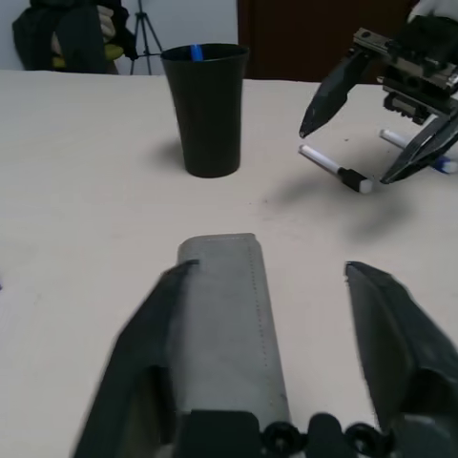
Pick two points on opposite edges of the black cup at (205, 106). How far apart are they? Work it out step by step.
Actual size ~ 13.3 cm
Opposite edges: (205, 45), (205, 176)
Size in the image = 176 - 45 = 131 px
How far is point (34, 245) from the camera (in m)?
0.304
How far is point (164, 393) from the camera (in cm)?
7.6
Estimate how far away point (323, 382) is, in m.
0.194
